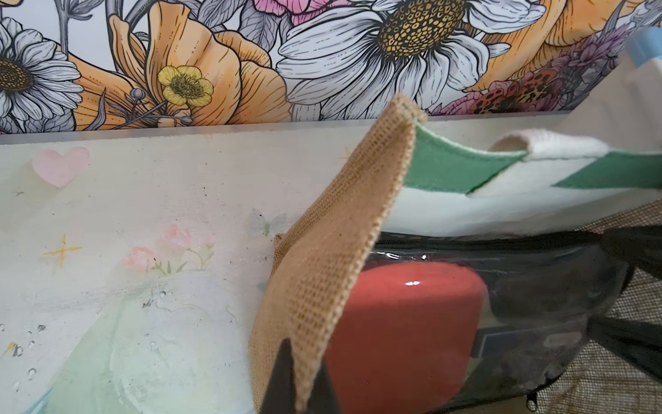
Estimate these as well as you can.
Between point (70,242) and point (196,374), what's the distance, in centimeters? Roughly 16.7 centimeters.
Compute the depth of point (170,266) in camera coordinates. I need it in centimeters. Around 28.4 centimeters.
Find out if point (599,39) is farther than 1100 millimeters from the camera No
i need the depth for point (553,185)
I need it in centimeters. Roughly 16.1 centimeters from the viewpoint.
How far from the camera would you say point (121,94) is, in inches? Looks like 12.4 inches.
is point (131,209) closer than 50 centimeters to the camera Yes
